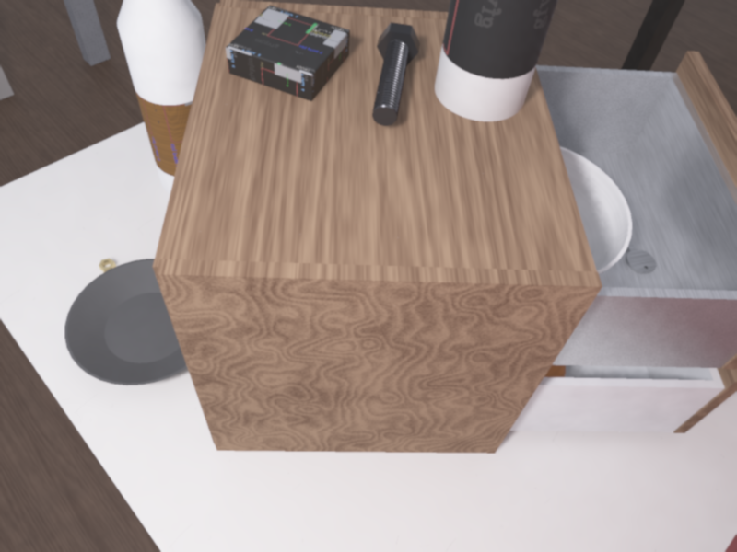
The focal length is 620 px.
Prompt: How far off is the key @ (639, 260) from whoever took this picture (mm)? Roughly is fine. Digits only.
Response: 603

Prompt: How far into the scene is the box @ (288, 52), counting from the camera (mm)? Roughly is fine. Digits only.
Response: 491

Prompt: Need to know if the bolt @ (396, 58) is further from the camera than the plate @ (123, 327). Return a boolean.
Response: false

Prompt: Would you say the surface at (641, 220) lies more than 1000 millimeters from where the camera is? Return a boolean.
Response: false

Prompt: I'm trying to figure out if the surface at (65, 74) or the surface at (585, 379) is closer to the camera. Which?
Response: surface at (585, 379)

